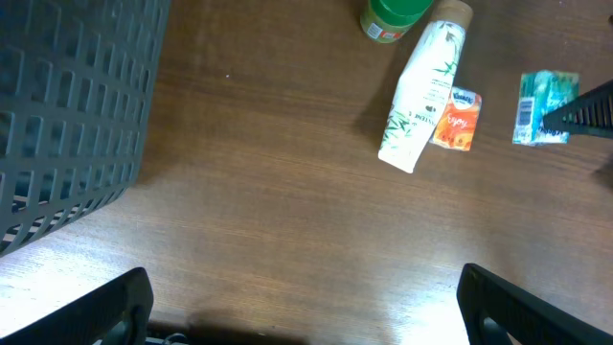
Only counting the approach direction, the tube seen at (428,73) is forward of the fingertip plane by 33 cm.
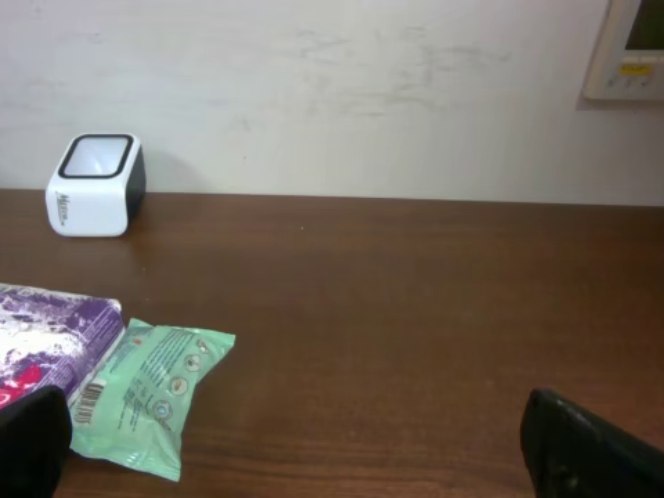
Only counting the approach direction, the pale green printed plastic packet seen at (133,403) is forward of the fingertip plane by 13 cm.
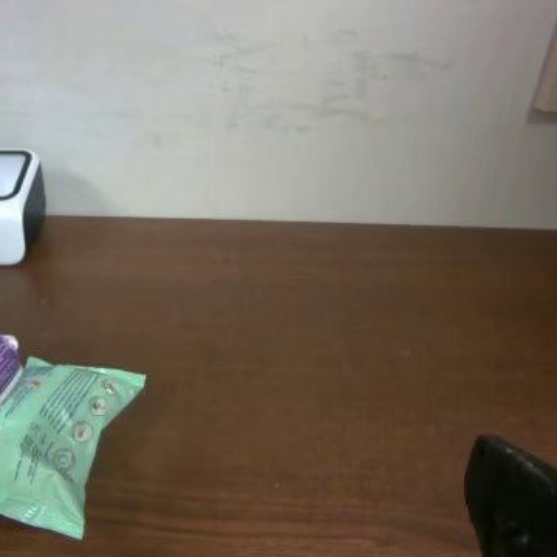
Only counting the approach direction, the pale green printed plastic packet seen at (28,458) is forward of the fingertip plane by 12 cm.
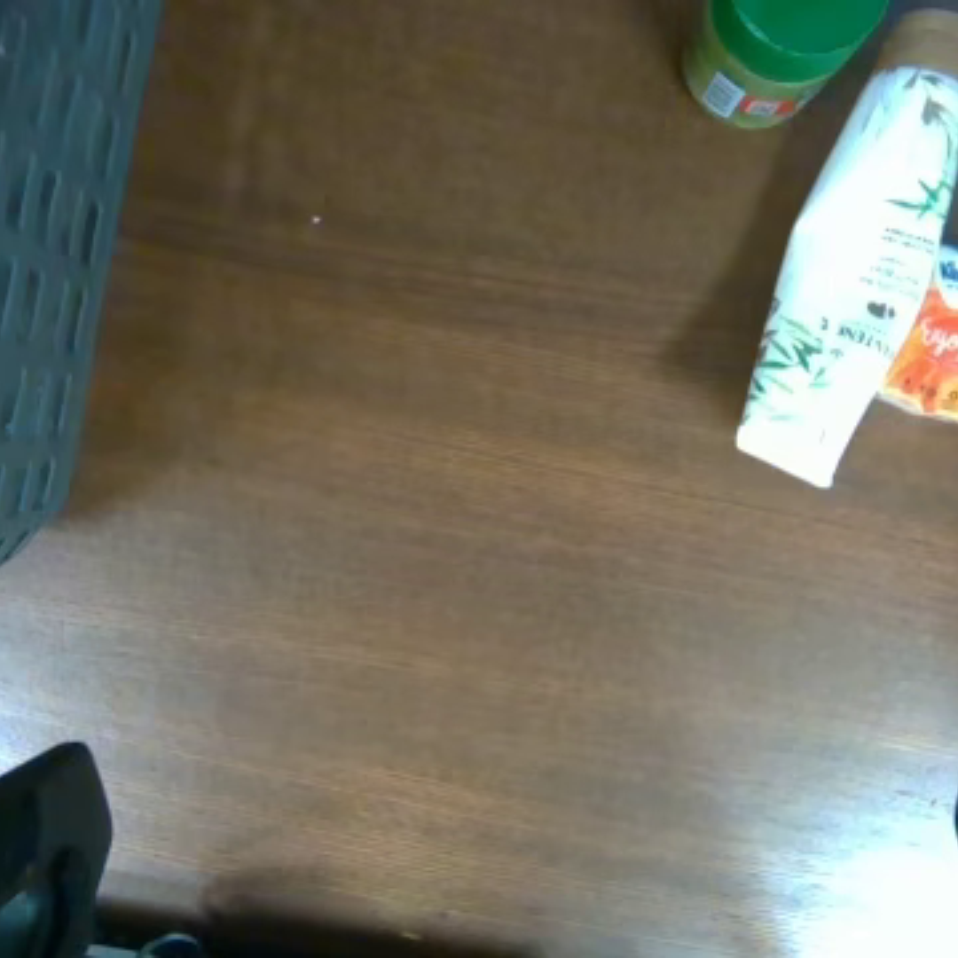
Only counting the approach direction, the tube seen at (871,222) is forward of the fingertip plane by 33 cm.
